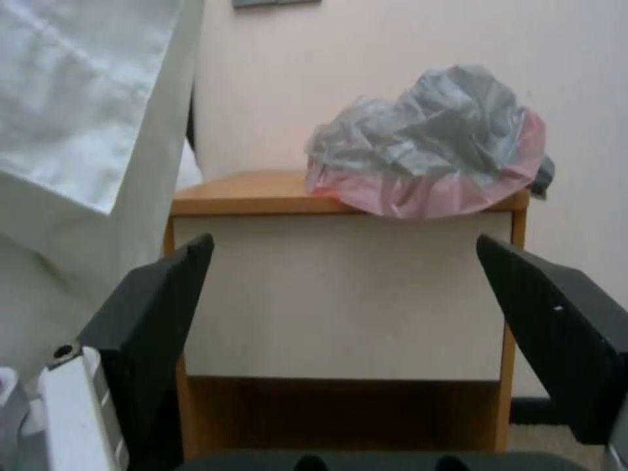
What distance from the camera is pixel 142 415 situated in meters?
0.078

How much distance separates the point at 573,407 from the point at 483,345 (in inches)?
11.81

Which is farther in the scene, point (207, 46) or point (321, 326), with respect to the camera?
point (207, 46)

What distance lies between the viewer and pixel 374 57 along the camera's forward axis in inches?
24.16

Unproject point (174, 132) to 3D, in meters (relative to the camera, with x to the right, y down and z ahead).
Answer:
(-0.085, -0.046, 0.193)

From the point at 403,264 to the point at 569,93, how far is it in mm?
515

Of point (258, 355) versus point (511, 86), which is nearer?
point (258, 355)

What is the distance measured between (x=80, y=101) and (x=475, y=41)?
2.135 ft

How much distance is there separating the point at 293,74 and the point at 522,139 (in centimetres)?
43.0

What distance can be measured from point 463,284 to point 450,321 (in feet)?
0.111

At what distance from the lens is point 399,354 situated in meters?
0.355

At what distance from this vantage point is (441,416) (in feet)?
1.885

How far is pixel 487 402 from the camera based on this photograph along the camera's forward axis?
39.1 cm

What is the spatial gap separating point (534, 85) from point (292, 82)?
45.9 cm

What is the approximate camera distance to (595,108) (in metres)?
0.595

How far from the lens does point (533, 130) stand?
0.328m

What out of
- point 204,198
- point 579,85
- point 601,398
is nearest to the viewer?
point 601,398

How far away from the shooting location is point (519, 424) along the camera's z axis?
0.698m

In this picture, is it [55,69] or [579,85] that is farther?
[579,85]

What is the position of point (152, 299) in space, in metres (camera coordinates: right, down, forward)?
(-0.044, 0.013, 0.086)

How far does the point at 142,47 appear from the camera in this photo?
0.148 metres

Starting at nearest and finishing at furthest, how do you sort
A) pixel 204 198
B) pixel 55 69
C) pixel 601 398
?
1. pixel 601 398
2. pixel 55 69
3. pixel 204 198

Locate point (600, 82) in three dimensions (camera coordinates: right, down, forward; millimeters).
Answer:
(530, -211, 588)
